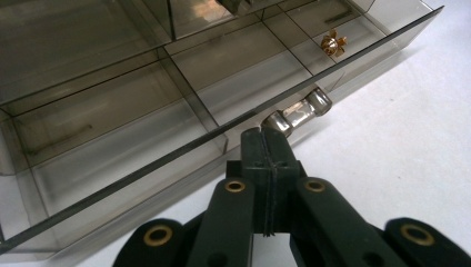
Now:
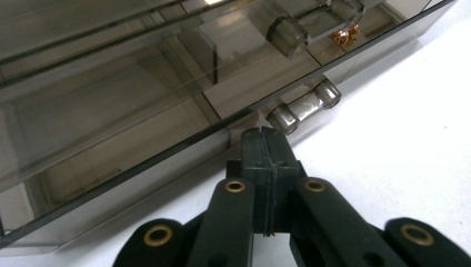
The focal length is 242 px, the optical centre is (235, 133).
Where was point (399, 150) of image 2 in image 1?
[350, 118]
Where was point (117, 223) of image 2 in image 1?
[86, 172]
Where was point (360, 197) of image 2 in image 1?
[312, 155]
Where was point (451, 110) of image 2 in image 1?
[398, 86]
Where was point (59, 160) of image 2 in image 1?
[34, 117]
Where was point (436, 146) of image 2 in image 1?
[383, 115]
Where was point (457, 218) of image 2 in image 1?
[397, 174]
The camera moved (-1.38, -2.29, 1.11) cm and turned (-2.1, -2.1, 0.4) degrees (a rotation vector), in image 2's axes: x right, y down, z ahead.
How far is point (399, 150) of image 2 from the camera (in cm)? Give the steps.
In image 1: (350, 118)
Lens distortion: small
Without the rotation = (350, 118) rotated by (2.1, 2.1, -0.4) degrees = (361, 108)
Disparity in y = 108 - 150 = -42 px
Pixels from centre = 108 - 133 = -25 px
Depth = (focal length × move down - pixels from centre × move ahead) / disparity = (242 × (-2.29) - (-25) × 1.11) / (-42) = (-554.18 - (-27.75)) / (-42) = -526.43 / (-42) = 12.5 cm
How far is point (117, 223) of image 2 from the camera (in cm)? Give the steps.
In image 1: (86, 172)
Lens distortion: small
Without the rotation = (86, 172) rotated by (2.1, 2.1, -0.4) degrees = (99, 163)
Disparity in y = 163 - 223 = -60 px
Pixels from centre = 163 - 133 = 30 px
Depth = (focal length × move down - pixels from centre × move ahead) / disparity = (242 × (-2.29) - 30 × 1.11) / (-60) = (-554.18 - 33.3) / (-60) = -587.48 / (-60) = 9.8 cm
